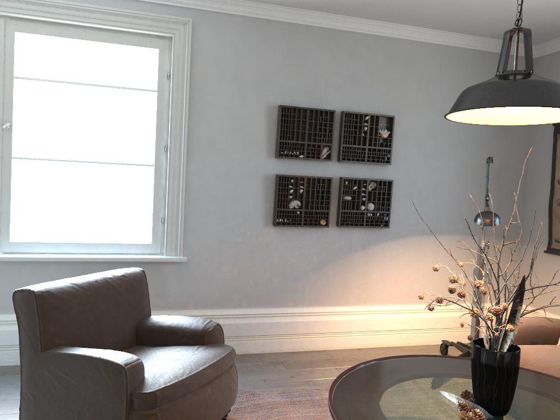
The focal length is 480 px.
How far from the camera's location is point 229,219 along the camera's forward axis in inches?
150

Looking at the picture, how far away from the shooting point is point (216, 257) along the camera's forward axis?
12.5 ft

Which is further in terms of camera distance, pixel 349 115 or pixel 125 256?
pixel 349 115

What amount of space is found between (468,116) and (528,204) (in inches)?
113

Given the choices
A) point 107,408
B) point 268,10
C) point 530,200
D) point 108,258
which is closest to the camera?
point 107,408

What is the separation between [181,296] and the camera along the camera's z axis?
3744mm

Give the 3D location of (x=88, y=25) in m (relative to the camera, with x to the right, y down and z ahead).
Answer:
(-1.37, -1.30, 3.47)

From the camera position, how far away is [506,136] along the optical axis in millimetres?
4471

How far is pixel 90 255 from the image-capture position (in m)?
3.53

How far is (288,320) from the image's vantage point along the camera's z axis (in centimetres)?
396

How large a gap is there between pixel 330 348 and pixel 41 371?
2.37 metres

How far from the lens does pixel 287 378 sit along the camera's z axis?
342cm

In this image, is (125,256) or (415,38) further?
(415,38)

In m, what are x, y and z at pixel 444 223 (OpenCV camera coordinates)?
(1.47, 0.15, 4.34)

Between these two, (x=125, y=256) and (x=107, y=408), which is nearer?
(x=107, y=408)

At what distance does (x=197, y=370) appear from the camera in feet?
7.67

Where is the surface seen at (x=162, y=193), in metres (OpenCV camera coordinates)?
(-0.90, -0.10, 3.70)

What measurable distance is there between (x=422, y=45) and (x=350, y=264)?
1984 millimetres

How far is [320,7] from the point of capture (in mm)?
3739

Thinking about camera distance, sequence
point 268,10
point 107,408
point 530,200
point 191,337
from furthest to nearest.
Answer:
1. point 530,200
2. point 268,10
3. point 191,337
4. point 107,408

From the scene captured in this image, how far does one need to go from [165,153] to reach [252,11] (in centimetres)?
128

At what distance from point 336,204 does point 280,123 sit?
0.82 meters

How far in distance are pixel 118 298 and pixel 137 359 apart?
66cm
